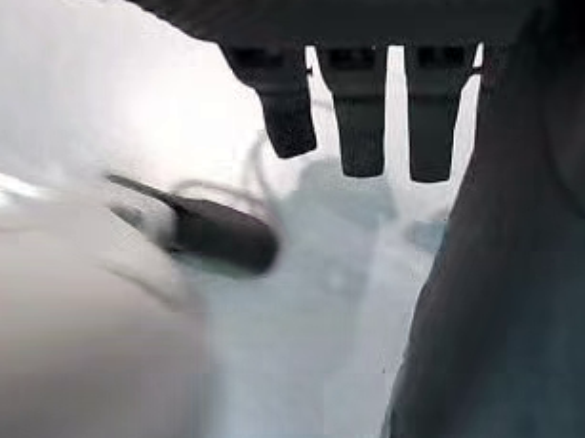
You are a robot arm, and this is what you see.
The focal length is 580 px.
**Pixel (563, 317) — depth? Reply in plain English.**
I'd say 0.053 m.

**depth from camera for pixel (422, 379)
Reply in plain English.**
0.079 m from the camera.

**Which is at a greater distance from the camera, pixel (252, 204) or pixel (443, 284)? Reply in plain English.**
Pixel (252, 204) is farther.

**How distant is pixel (422, 379) from pixel (80, 416)? Reply in plain English.**
Just about 0.139 m.

